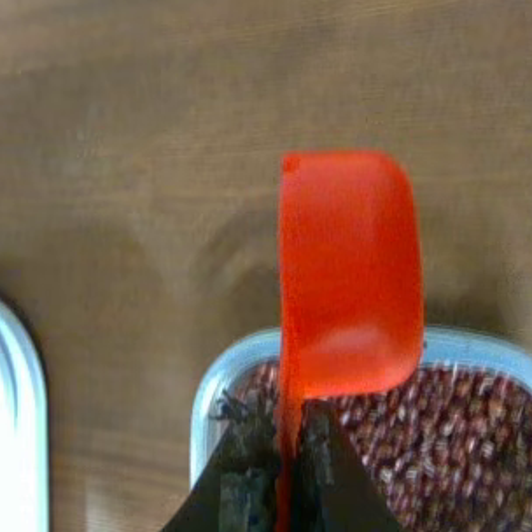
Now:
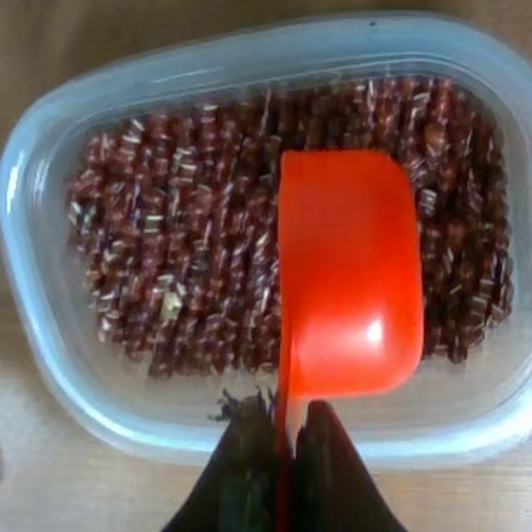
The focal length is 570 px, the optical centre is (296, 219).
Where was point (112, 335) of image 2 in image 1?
hidden
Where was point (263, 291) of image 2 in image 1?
hidden
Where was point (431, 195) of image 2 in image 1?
[490, 444]
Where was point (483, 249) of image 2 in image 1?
[526, 496]
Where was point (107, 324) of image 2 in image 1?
hidden
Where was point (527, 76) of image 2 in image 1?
out of view
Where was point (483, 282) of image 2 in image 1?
[524, 524]
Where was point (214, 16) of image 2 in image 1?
hidden
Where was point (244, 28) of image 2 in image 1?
hidden
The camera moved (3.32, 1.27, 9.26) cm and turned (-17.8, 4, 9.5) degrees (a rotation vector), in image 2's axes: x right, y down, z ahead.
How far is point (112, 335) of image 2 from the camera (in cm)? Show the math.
In image 1: hidden, so can't triangulate
Depth ≈ 19.2 cm
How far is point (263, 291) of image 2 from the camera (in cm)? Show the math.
In image 1: hidden, so can't triangulate
Depth ≈ 18.4 cm
